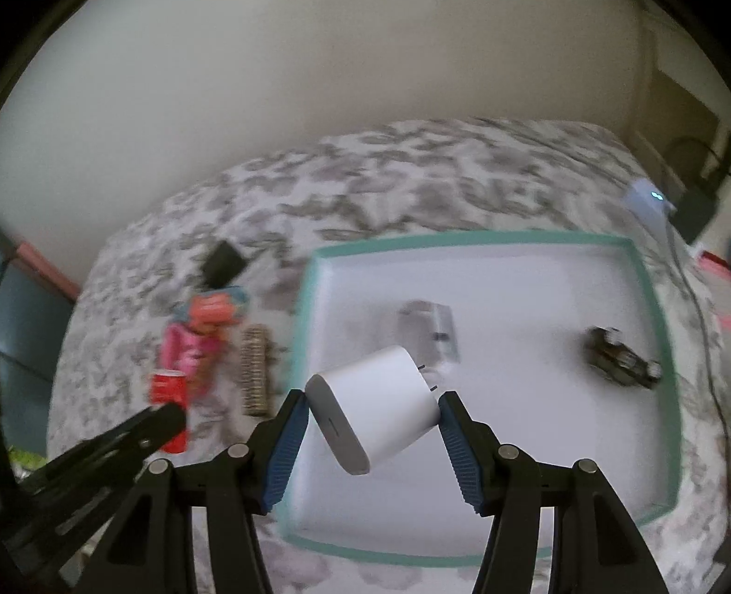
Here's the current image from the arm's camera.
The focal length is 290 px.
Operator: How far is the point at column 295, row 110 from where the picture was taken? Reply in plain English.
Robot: Roughly 0.409 metres from the viewpoint.
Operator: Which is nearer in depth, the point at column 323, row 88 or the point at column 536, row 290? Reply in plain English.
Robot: Going with the point at column 536, row 290.
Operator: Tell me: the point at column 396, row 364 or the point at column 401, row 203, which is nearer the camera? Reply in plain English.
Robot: The nearer one is the point at column 396, row 364.
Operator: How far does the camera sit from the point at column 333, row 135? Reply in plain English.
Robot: Maybe 0.413 metres.
